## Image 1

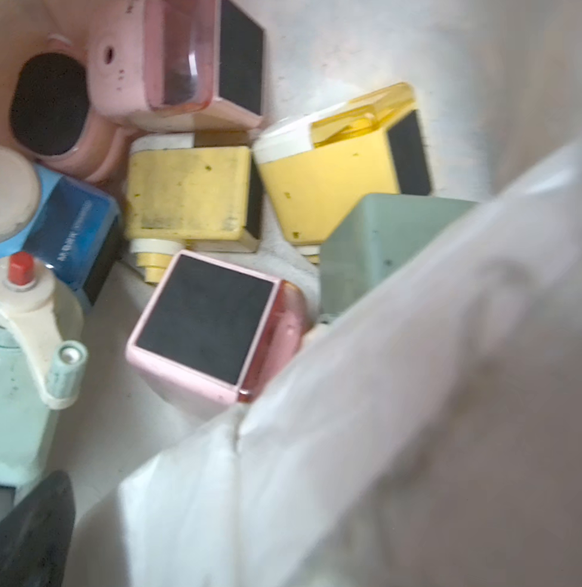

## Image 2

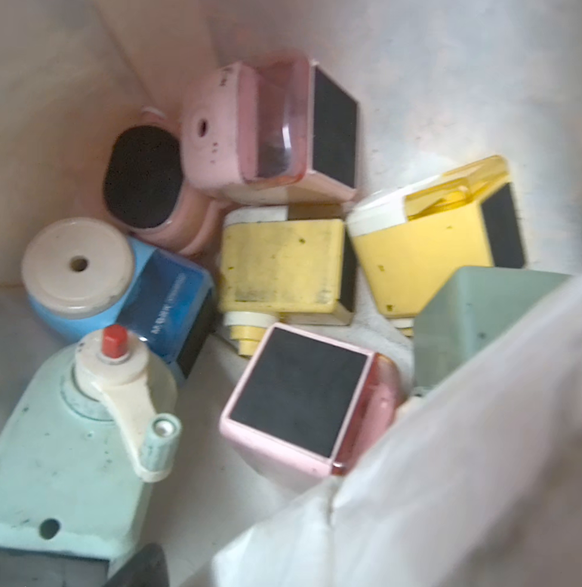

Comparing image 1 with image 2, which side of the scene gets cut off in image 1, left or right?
left
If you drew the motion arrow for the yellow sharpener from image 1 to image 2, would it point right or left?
right
